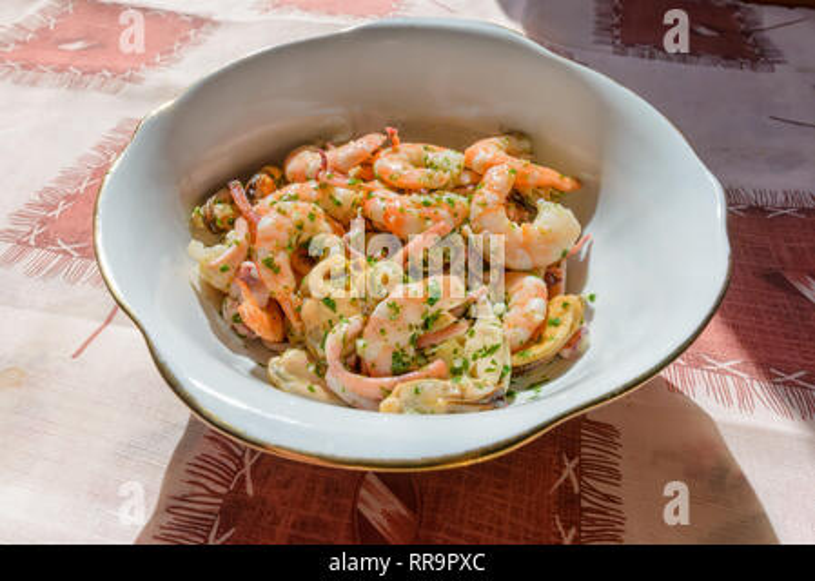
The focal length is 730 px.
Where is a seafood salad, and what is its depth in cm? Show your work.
Location: (396, 269)
Opposite edges: (189, 251), (581, 298)
Apparent size = √((581 − 189)² + (298 − 251)²) = 395 px
Physical size ≈ 13.6 cm
Depth = focal length × physical size ÷ apparent size = 730 × 13.6 ÷ 395 = 25.1 cm
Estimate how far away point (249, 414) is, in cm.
18.7
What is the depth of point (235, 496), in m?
0.236
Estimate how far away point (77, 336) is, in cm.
28.0
